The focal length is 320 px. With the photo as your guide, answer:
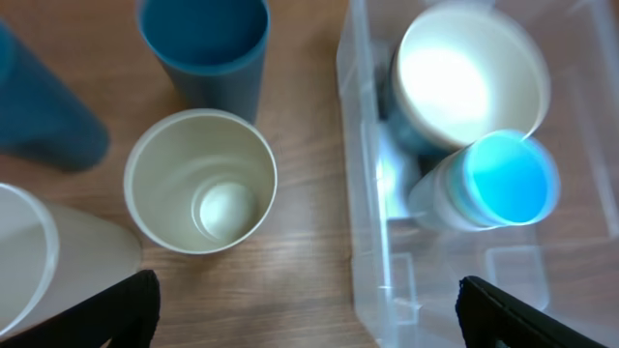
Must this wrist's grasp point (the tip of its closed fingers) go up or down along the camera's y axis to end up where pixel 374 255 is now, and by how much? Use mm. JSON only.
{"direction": "down", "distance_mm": 26}

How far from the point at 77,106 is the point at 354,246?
0.312 meters

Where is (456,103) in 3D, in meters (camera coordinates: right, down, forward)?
(0.179, -0.088, 0.384)

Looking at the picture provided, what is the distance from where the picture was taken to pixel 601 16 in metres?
0.323

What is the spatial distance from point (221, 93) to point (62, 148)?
16.5 centimetres

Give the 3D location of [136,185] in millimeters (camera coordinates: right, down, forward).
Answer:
(-107, 6, 193)

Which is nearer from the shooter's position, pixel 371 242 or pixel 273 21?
pixel 371 242

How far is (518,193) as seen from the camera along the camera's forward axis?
24.9cm

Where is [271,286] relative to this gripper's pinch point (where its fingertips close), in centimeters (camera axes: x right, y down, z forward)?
(-4.2, 8.7, 24.4)

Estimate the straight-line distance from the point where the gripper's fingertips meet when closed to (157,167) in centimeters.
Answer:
16.6

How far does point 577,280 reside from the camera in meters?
0.394

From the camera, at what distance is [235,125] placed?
20.6 cm

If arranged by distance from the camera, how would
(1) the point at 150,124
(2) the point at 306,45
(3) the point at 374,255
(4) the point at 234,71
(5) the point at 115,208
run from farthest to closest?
(2) the point at 306,45, (1) the point at 150,124, (5) the point at 115,208, (3) the point at 374,255, (4) the point at 234,71

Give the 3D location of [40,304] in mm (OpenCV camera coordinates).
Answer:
(-144, 68, 165)

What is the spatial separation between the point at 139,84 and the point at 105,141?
0.263 feet

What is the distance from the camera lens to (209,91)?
23.2 cm

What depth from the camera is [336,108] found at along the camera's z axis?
1.316ft

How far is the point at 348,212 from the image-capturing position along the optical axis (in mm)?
372

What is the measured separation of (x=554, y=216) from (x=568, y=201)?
3.3 centimetres

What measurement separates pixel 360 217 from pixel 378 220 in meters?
0.123

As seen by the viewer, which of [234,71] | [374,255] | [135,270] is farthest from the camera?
[135,270]

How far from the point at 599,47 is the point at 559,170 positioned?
0.570 feet

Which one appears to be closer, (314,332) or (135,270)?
(135,270)

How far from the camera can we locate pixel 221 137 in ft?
0.759

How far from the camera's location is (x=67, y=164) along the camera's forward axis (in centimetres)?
31.2

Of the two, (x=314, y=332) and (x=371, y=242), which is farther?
(x=314, y=332)

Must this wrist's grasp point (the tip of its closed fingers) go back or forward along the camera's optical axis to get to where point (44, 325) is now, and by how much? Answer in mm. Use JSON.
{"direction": "back", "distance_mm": 34}
